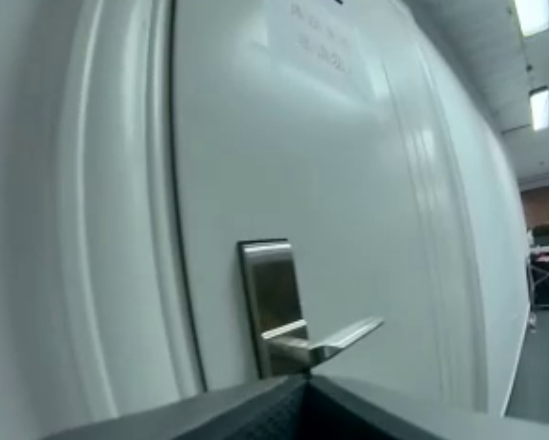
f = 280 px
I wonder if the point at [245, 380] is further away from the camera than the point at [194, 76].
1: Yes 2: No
2

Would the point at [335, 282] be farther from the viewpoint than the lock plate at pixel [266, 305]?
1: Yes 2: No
1

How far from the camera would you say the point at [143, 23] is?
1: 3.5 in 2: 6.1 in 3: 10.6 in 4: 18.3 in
3

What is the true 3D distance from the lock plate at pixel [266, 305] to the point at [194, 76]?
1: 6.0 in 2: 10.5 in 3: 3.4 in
2

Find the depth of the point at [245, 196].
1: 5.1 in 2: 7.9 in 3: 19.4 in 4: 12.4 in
4

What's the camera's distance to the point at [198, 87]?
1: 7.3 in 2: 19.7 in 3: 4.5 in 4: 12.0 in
4

